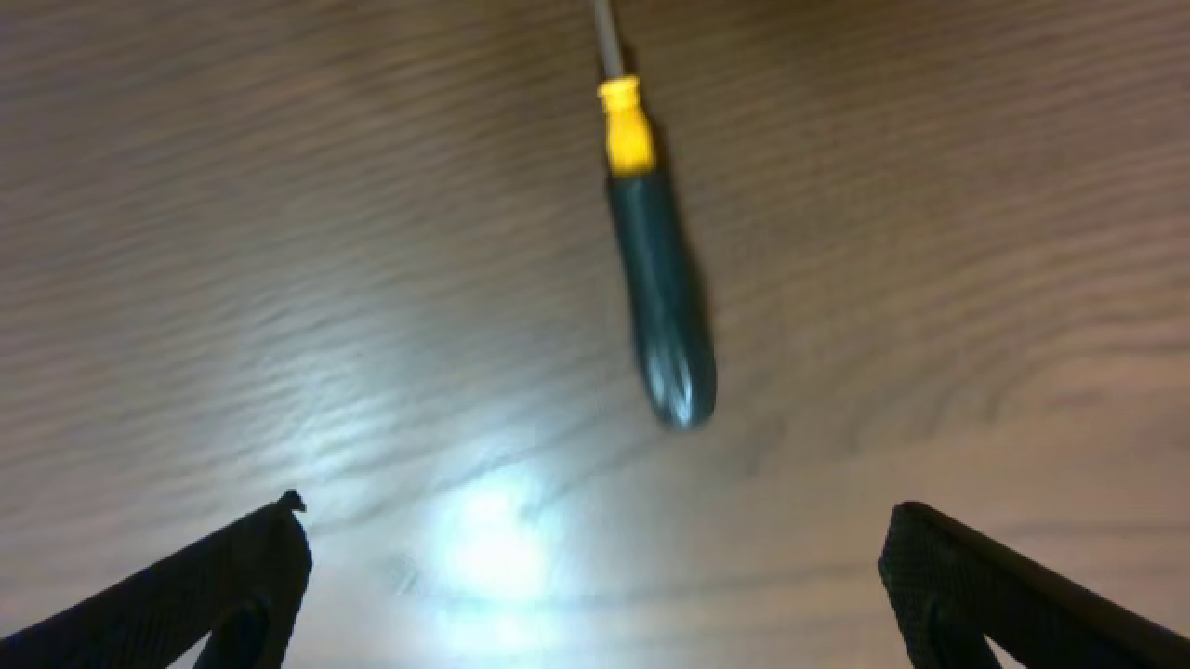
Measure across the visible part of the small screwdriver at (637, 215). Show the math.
Real size ≈ 1.7 cm
Opposite edges: (615, 220), (675, 208)
Size in the image = √((675 − 615)² + (220 − 208)²) = 61 px
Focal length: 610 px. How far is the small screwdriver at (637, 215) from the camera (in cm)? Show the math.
Depth = focal length × real size / size in the image = 610 × 1.7 / 61 = 17.0 cm
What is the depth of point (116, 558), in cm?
18.9
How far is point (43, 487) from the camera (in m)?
0.178
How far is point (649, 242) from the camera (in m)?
0.163
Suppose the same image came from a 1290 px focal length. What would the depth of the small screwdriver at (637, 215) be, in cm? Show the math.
Depth = focal length × real size / size in the image = 1290 × 1.7 / 61 = 36.0 cm
